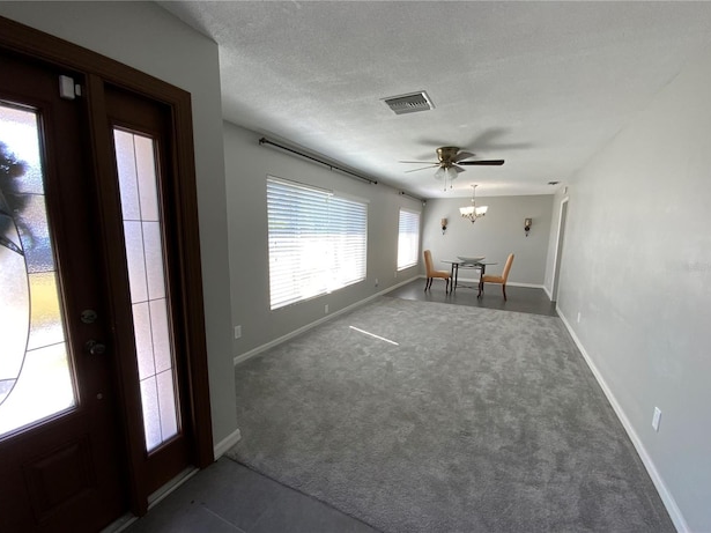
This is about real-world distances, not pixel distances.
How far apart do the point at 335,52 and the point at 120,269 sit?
155 centimetres

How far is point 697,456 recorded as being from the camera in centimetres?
132

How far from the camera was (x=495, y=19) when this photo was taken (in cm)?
131

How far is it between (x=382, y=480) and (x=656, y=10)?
2605mm

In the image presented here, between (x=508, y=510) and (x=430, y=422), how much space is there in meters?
0.71

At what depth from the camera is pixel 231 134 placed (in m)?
2.76

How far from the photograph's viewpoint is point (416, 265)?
8.32 metres

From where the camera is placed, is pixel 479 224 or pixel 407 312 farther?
pixel 479 224

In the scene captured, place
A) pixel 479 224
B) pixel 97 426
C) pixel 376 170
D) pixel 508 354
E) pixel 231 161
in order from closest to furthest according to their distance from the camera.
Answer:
pixel 97 426, pixel 231 161, pixel 508 354, pixel 376 170, pixel 479 224

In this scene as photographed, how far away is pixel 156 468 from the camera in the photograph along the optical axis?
153cm

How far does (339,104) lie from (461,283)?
6.27 meters

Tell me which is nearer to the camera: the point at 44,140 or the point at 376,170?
the point at 44,140

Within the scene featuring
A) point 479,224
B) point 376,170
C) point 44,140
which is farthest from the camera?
point 479,224

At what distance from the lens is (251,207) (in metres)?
3.00

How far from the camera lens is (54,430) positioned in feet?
3.82

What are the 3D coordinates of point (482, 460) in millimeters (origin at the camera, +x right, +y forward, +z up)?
(793, 1791, -1207)

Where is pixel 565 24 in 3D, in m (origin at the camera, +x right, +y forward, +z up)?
(0.97, 1.33, 1.11)

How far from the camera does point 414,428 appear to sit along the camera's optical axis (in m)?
2.08

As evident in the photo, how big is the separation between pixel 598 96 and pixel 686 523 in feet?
8.17

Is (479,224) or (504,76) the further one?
(479,224)

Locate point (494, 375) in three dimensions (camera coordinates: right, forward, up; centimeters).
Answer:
(137, 283, -107)

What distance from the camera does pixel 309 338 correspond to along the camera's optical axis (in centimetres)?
373

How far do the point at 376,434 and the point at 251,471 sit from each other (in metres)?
0.82
